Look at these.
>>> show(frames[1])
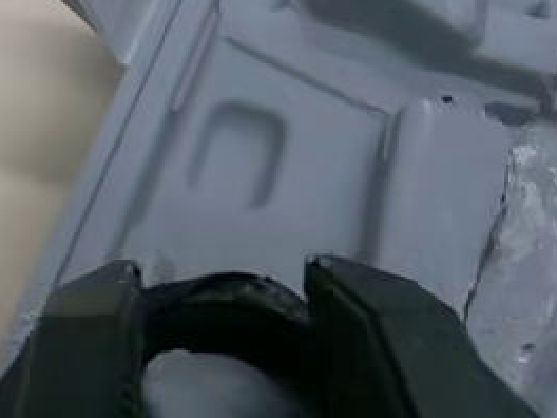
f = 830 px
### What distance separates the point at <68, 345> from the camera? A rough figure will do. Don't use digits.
eight centimetres

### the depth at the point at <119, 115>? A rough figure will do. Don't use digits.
twelve centimetres

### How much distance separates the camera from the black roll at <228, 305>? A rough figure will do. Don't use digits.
eleven centimetres

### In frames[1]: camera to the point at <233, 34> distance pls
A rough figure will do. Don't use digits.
fifteen centimetres

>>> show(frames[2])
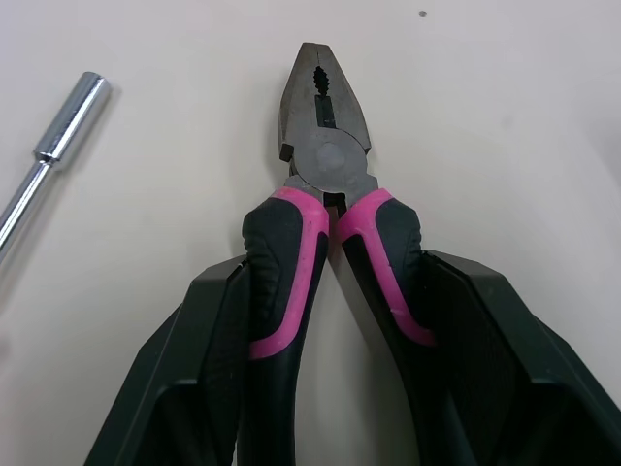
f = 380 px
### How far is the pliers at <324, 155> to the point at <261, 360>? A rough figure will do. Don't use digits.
six centimetres

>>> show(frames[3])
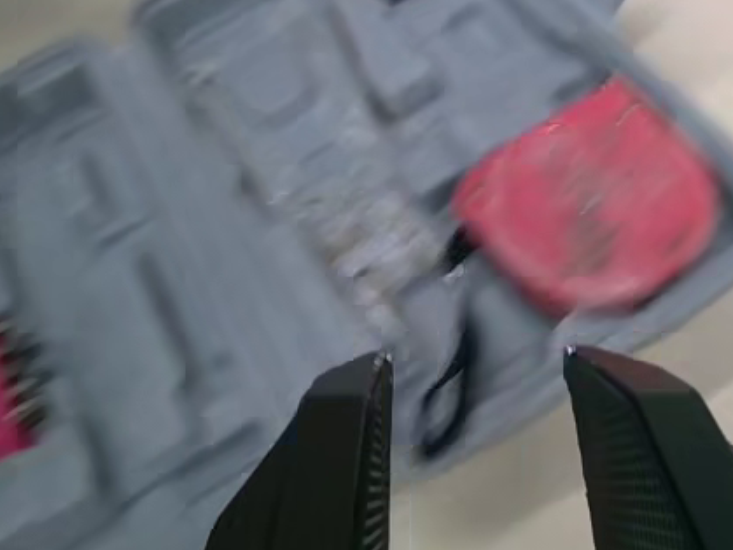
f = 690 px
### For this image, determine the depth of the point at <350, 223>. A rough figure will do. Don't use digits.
twenty centimetres

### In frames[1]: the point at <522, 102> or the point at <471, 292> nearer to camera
the point at <471, 292>

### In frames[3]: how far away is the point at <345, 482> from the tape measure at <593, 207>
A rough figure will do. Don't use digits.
thirteen centimetres

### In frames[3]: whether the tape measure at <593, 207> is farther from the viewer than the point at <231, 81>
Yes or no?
no

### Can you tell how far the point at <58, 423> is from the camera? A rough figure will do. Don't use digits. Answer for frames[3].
nineteen centimetres

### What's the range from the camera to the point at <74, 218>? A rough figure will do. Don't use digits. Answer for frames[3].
twenty-three centimetres

